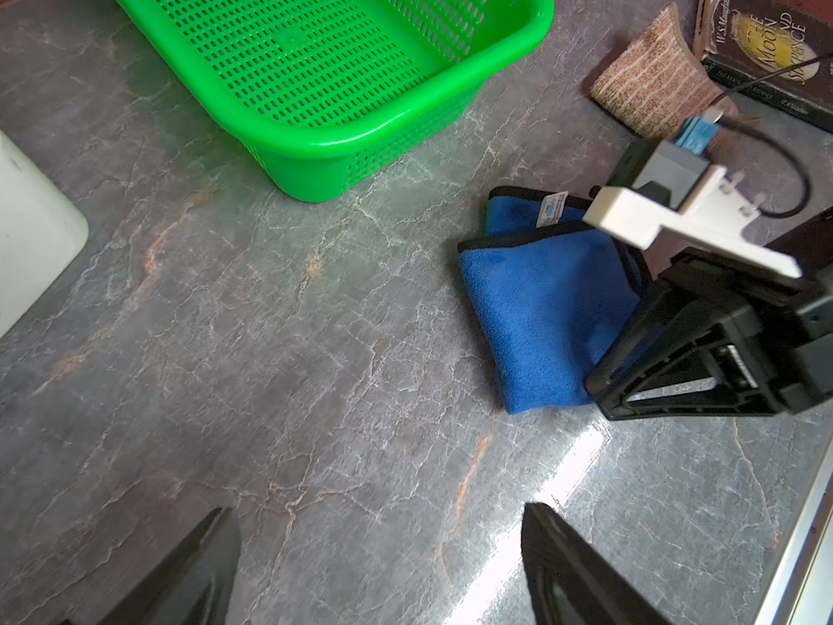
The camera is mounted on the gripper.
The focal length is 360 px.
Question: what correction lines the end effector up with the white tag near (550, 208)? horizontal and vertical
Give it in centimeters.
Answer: 14.0 cm to the right; 3.0 cm up

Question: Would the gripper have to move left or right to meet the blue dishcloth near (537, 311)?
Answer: Right

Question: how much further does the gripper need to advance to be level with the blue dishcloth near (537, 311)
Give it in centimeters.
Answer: 17.7 cm

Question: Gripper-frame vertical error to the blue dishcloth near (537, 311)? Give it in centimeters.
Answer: 2.8 cm down

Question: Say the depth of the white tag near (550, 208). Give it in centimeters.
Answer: 29.6 cm

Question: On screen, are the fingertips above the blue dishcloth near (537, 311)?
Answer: No

